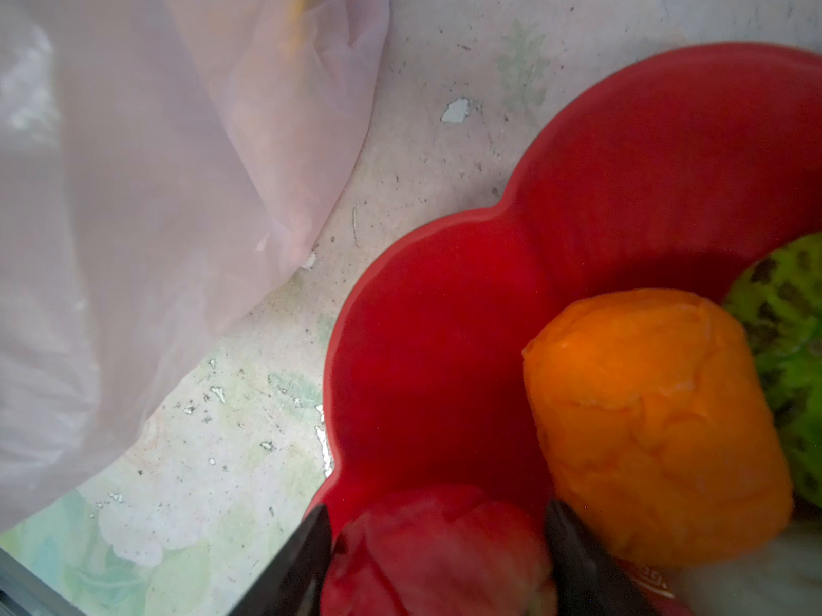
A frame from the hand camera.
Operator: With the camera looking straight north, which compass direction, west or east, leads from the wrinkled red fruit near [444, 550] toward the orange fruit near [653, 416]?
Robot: East
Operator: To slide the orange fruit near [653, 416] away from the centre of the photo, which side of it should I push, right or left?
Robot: Left
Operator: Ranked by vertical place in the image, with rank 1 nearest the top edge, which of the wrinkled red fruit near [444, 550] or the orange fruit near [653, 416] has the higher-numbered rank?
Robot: The wrinkled red fruit
